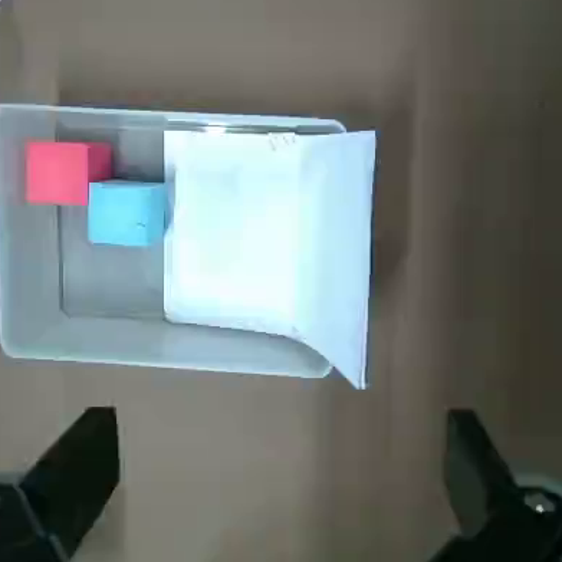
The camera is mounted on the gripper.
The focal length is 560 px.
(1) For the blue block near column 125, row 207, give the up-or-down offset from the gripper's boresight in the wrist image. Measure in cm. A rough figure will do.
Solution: up by 3 centimeters
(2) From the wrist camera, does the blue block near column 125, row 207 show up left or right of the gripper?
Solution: left
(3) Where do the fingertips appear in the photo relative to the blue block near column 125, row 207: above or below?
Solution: below
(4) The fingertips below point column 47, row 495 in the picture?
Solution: no
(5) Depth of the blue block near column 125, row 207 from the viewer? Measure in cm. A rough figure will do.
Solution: about 55 centimeters
